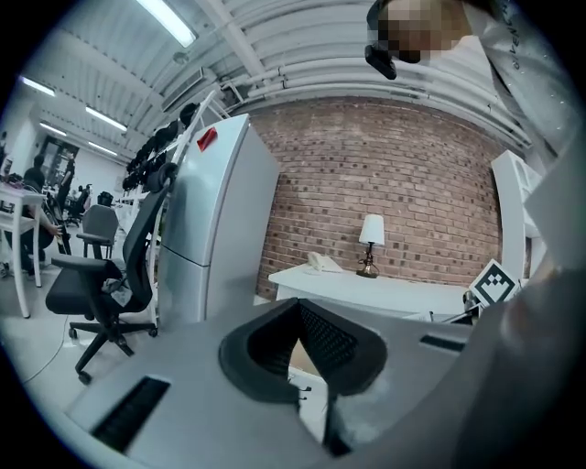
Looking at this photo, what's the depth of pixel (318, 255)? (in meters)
Close to 0.801 m.

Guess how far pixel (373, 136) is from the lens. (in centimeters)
That's 96.3 cm.

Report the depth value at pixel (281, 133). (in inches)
Somewhere near 49.0 in.

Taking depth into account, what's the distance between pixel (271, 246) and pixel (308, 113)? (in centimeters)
I'd say 142.2 cm.

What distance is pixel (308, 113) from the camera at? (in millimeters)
The depth is 1190 mm.

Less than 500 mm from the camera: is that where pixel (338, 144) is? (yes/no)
No.

